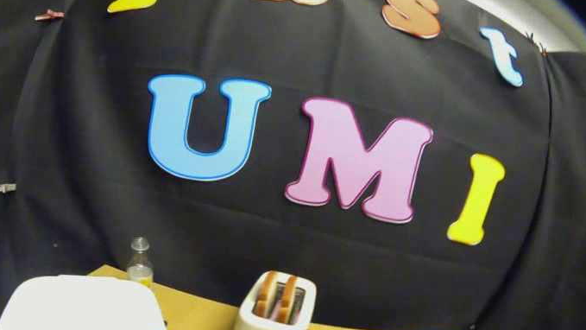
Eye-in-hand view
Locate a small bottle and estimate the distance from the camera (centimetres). (140, 264), 53.4 centimetres
